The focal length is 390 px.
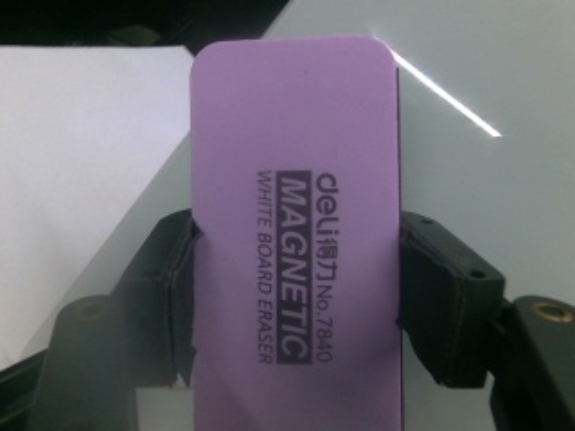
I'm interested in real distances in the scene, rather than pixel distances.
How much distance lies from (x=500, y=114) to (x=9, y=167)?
30.3cm

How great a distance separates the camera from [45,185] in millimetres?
273

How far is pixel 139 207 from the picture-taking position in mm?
157

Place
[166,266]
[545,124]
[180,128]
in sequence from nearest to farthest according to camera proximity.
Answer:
[166,266] < [545,124] < [180,128]

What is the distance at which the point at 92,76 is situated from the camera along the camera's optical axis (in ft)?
1.23

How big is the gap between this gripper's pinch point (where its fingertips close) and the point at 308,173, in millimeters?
35

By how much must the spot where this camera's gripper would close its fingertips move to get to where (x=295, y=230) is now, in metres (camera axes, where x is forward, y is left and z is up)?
(-0.031, -0.001, 0.005)

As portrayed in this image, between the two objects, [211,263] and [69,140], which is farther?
[69,140]

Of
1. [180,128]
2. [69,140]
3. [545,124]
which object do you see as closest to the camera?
[545,124]

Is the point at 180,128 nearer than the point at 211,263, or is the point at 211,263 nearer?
the point at 211,263

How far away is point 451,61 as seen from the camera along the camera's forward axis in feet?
0.43

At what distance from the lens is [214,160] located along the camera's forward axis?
0.275 ft

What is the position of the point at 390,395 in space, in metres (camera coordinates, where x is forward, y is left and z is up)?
(0.080, -0.021, -0.036)

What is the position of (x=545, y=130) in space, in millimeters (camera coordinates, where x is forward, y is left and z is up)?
(126, -79, 26)

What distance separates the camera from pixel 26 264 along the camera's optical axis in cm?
23.2

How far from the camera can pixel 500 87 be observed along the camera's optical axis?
0.421 feet

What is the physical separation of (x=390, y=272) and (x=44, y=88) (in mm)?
368

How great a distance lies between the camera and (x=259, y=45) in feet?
0.28

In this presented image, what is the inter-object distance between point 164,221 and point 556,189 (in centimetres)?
11.7

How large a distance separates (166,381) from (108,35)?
5.328 feet

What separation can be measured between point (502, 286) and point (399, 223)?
24mm

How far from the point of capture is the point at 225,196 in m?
0.08

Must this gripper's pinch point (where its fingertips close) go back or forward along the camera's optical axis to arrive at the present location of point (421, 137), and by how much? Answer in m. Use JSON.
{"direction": "forward", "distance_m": 0.018}

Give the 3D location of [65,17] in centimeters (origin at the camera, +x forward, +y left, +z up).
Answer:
(122.3, 73.1, 65.4)

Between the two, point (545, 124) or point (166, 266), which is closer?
point (166, 266)

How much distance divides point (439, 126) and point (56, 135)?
0.30 meters

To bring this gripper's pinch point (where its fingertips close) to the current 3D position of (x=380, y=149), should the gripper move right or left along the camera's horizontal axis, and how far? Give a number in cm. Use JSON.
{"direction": "right", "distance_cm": 1.9}
